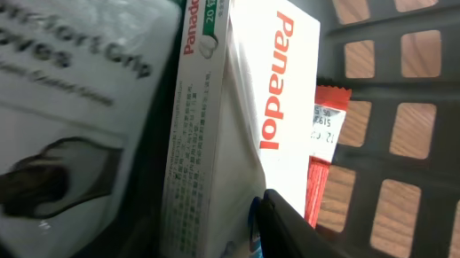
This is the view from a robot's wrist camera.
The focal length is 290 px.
sideways offset of the Panadol box @ (242,124) from fingertips ... Right by 12 mm
Fingers up or down in cam image for the Panadol box @ (242,124) ... Up
